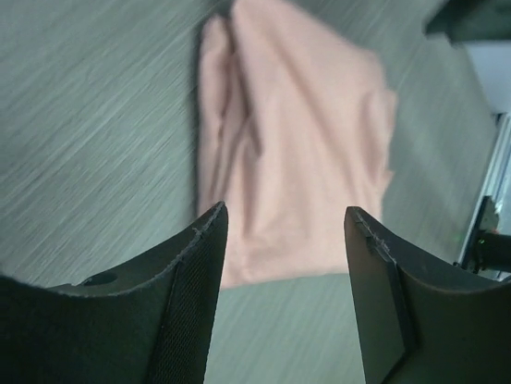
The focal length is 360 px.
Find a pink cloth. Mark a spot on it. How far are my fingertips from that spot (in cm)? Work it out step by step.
Where the fingertips would meet: at (288, 208), depth ≈ 14.9 cm
Pink cloth: at (297, 104), depth ≈ 29.5 cm
Forward = object depth − fingertip depth = 29.5 − 14.9 = 14.6 cm
Right of the fingertips ≈ 0.4 cm
Down from the fingertips ≈ -6.7 cm
Straight-line distance = √(forward² + right² + down²) = √(14.6² + 0.4² + (-6.7)²) = 16.1 cm
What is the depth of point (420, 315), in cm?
6.3
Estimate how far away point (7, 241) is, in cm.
19.6
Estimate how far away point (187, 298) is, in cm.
8.7
